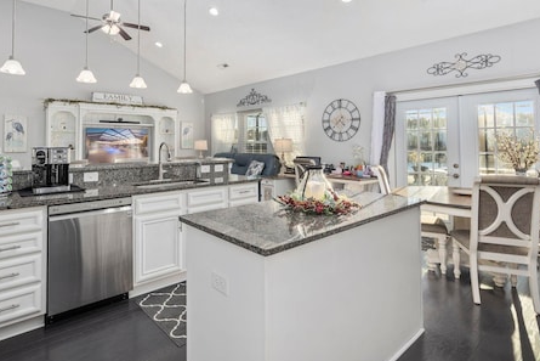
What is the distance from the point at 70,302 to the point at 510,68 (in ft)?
17.1

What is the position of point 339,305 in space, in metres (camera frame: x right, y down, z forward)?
(0.31, 0.59, 1.61)

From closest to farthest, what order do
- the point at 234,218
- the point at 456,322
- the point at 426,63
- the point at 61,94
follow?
the point at 234,218 < the point at 456,322 < the point at 426,63 < the point at 61,94

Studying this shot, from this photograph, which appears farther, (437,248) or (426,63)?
(426,63)

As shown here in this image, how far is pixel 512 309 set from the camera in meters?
2.83

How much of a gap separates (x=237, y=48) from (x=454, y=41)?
3.39m

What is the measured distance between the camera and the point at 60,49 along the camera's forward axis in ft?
18.6

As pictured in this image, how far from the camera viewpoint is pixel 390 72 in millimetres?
4916

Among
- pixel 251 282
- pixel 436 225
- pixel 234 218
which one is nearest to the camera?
pixel 251 282

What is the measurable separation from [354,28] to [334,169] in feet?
7.56

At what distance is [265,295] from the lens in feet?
4.09

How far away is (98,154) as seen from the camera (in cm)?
645

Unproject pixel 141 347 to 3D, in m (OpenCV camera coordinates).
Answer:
(-0.86, 1.08, 2.02)

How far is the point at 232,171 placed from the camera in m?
7.06

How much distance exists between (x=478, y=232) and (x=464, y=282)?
26.2 inches

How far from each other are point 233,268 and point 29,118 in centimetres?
633

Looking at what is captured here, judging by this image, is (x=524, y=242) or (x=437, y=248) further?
(x=437, y=248)

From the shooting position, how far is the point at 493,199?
280 centimetres

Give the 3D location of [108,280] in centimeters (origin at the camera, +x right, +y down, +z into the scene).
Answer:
(-131, 80, 240)

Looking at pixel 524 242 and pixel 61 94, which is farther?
pixel 61 94

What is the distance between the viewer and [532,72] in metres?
3.91

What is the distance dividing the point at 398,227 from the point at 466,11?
130 inches

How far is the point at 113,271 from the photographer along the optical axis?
2420 millimetres
